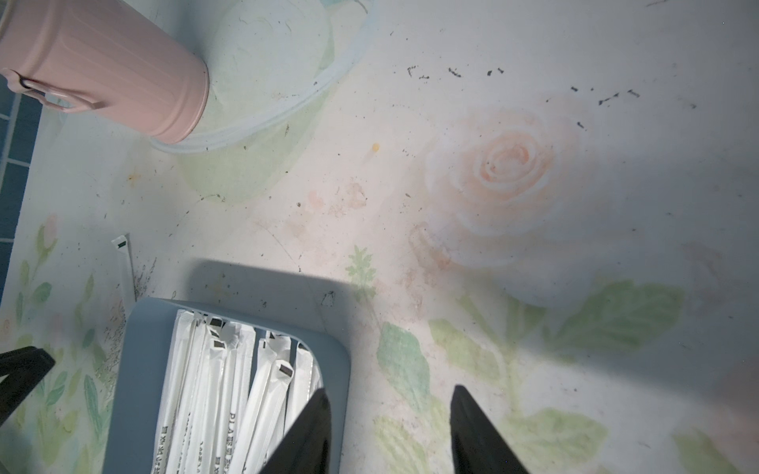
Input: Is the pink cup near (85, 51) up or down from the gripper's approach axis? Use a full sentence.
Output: For pointing at the pink cup near (85, 51), the required vertical shift in the gripper's own frame is up.
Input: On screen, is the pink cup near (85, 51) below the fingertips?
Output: No.
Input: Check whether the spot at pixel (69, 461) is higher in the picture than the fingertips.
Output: No.
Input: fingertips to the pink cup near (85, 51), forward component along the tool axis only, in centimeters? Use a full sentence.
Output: Only counting the approach direction, the pink cup near (85, 51) is forward of the fingertip plane by 16.8 cm.
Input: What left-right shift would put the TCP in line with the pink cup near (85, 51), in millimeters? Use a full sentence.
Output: Measured left/right from the fingertips, the pink cup near (85, 51) sits 218 mm left.
